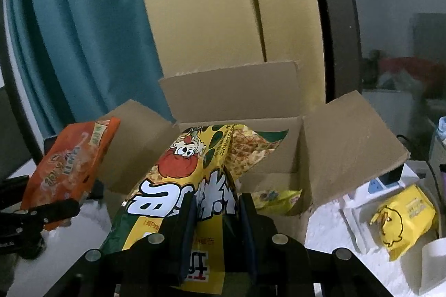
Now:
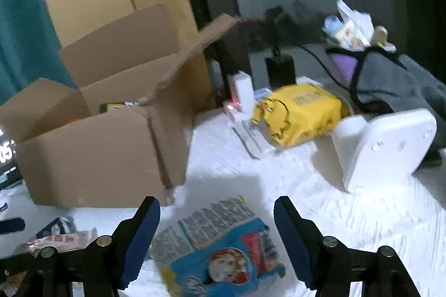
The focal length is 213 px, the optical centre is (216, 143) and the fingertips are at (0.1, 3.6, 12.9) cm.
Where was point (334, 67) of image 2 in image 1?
[441, 180]
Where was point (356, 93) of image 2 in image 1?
out of view
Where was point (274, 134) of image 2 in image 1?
[386, 242]
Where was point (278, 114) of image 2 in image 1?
[395, 227]
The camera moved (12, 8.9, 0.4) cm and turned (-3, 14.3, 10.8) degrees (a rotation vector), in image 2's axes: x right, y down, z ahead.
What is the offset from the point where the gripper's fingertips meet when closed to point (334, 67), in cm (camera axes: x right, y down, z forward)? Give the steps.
Same point in image 1: (441, 180)
Lens distortion: too large to triangulate
Depth ≈ 23.1 cm
Right of the camera ≈ 15.2 cm
Down from the camera ≈ -9.9 cm
Offset = (right, down, depth) - fingertips = (15.2, -9.9, 23.1) - (0.1, 3.6, 12.9) = (15.1, -13.5, 10.2) cm
Between the fingers? no
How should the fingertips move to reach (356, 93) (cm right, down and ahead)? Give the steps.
Same point in image 1: out of view, so can't triangulate
Depth ≈ 22.0 cm
Right of the camera ≈ 17.7 cm
Down from the camera ≈ -6.3 cm
Offset = (right, down, depth) - fingertips = (17.7, -6.3, 22.0) - (0.1, 3.6, 12.9) = (17.6, -9.9, 9.1) cm
Between the fingers? no
